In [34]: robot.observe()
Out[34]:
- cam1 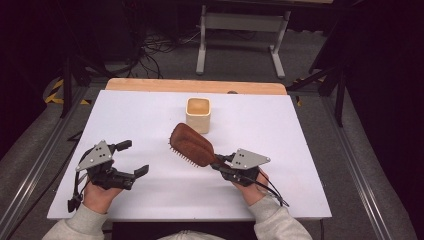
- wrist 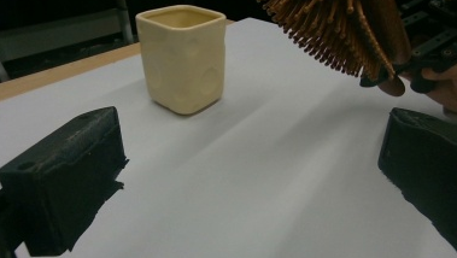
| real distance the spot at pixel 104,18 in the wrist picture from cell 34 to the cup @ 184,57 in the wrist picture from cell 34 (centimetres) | 164.0 |
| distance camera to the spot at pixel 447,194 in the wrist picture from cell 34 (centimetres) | 6.5 |
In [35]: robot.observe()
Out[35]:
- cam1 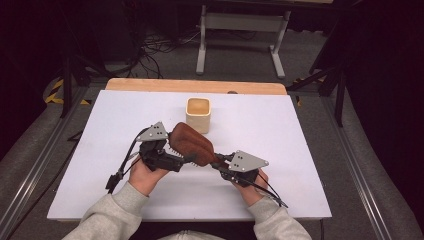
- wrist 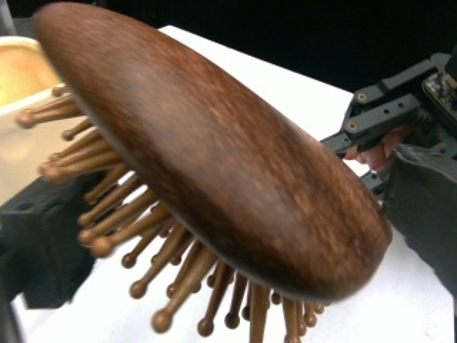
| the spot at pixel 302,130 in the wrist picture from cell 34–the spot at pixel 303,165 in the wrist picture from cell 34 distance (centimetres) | 5.9 |
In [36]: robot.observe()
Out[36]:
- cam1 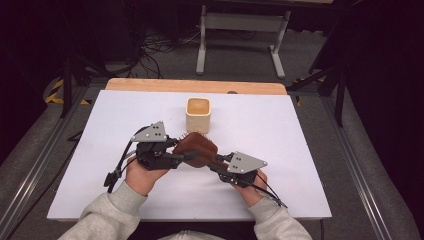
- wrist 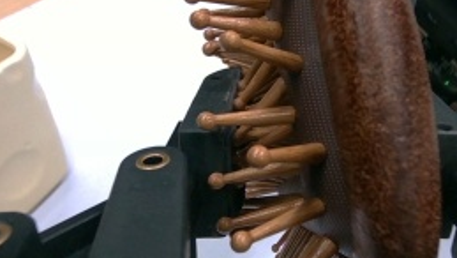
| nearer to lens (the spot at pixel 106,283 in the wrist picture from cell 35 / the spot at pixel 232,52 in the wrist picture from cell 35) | spot at pixel 106,283 in the wrist picture from cell 35 |
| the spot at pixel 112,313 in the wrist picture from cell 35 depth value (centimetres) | 19.7 |
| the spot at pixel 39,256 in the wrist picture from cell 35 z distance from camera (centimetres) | 6.8 |
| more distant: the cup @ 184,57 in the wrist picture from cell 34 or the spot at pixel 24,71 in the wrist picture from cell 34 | spot at pixel 24,71 in the wrist picture from cell 34 |
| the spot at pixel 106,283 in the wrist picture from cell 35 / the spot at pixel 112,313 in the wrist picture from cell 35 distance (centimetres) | 2.1 |
